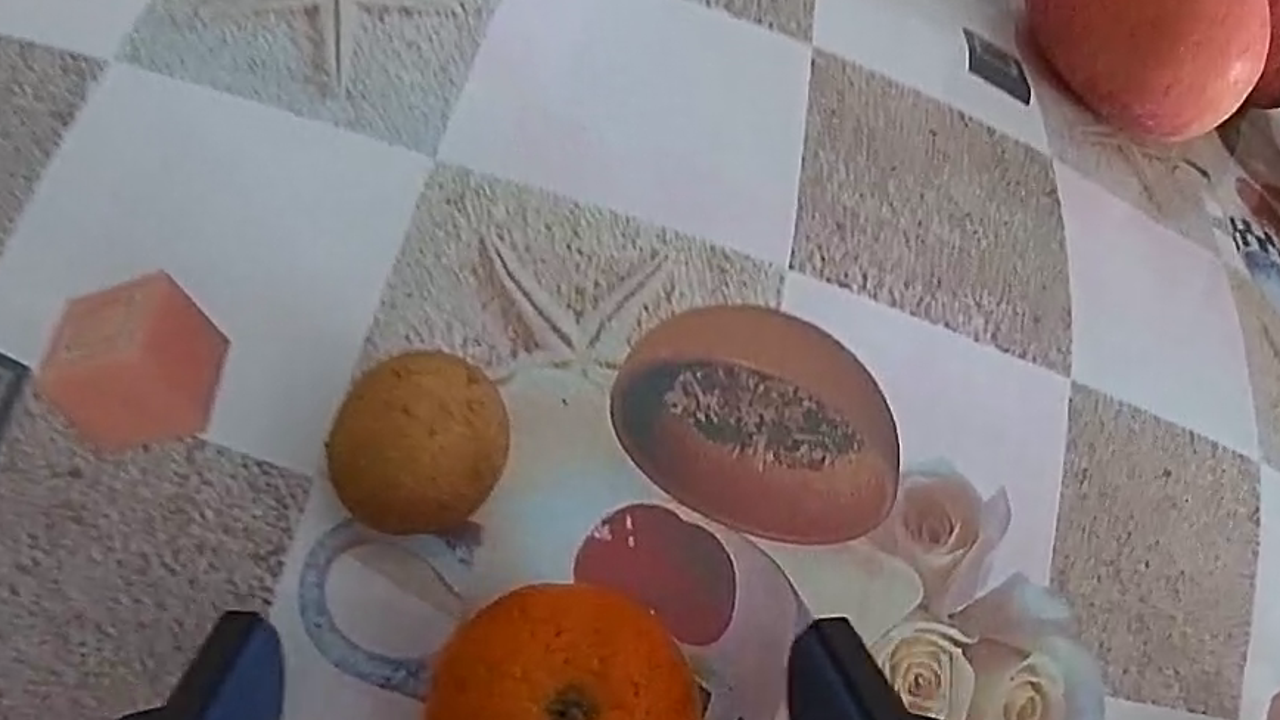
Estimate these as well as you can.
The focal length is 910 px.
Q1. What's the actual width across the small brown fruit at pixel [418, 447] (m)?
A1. Around 0.025 m.

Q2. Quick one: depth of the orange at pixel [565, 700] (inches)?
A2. Around 4.1 in.

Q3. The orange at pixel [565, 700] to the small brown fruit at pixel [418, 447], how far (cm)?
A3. Around 3.7 cm.

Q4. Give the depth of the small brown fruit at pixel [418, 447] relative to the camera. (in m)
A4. Around 0.117 m.

